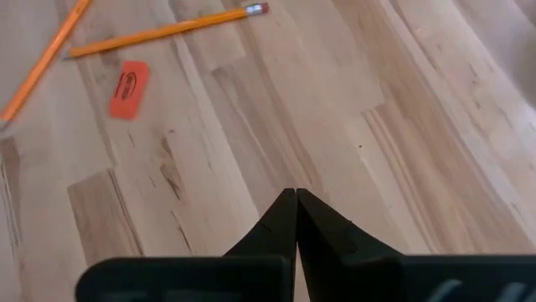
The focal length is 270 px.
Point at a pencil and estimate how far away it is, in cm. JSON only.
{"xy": [15, 104], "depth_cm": 22.6}
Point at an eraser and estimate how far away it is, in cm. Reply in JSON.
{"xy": [126, 101], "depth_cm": 22.1}
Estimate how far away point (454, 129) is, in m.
0.206
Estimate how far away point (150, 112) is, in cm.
22.2
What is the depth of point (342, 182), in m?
0.203
